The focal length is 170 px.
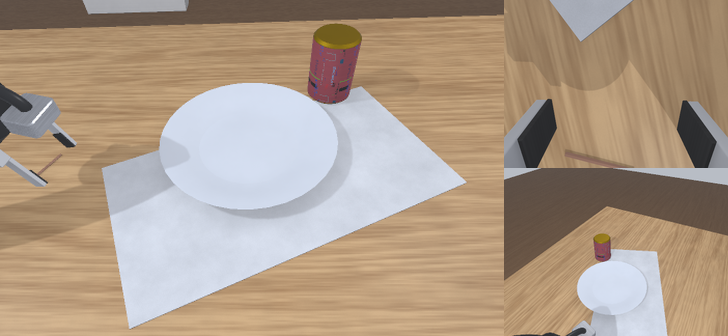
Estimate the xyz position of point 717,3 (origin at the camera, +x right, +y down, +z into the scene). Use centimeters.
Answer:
(6.4, -5.1, 10.6)

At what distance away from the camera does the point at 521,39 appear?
0.115 metres

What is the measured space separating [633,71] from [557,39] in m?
0.056

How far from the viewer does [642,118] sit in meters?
0.115

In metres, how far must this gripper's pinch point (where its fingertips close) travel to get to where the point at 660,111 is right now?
0.041

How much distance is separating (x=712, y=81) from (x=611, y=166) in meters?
0.088

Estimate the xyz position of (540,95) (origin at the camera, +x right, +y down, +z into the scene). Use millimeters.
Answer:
(-53, 8, 118)

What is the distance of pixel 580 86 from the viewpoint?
0.379 ft

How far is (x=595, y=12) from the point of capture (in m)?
0.109

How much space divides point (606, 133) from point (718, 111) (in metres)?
0.077

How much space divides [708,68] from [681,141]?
53mm

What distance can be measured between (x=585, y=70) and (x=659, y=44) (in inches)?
2.07

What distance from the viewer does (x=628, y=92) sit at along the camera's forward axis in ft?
0.373

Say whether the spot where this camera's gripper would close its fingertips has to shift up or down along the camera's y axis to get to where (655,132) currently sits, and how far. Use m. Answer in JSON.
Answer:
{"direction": "down", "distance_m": 0.017}

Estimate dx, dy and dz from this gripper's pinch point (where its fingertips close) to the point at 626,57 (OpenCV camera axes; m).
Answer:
(0.007, -0.034, 0.026)

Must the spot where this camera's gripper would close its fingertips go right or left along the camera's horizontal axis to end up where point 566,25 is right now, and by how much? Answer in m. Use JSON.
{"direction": "left", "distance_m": 0.034}

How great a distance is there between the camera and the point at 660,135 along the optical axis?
115 mm

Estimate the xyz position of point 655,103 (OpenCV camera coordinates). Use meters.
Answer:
(0.027, 0.013, 0.113)

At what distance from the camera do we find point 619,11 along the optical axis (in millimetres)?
110

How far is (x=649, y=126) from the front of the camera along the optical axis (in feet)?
0.377

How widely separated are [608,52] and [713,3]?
73 millimetres

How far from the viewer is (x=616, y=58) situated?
0.112m
